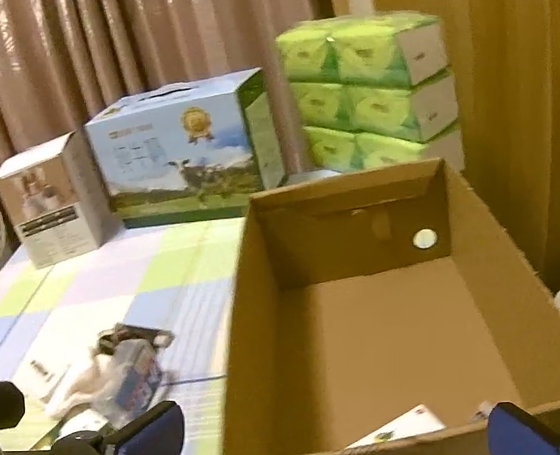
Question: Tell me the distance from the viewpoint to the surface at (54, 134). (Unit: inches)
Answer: About 65.8 in from the camera.

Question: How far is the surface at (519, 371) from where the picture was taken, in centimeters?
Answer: 35.0 cm or so.

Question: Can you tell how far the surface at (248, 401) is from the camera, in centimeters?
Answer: 32.4 cm, roughly.

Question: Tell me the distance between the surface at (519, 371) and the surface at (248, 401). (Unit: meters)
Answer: Looks like 0.218 m.

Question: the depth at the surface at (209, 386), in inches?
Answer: I'd estimate 18.5 in.

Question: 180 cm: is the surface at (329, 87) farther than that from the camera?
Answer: No.

